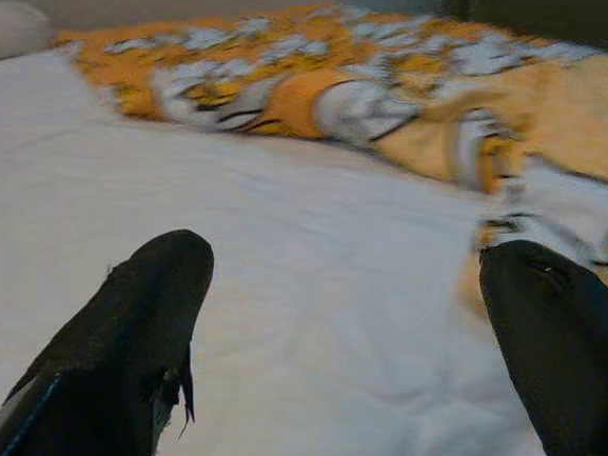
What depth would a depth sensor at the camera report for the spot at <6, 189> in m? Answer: 0.507
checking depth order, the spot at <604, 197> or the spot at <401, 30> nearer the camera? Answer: spot at <604, 197>
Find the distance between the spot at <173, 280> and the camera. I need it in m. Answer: 0.081
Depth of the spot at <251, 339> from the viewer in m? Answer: 0.322
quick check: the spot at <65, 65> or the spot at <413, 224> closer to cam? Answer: spot at <413, 224>
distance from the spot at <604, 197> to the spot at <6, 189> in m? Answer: 0.636
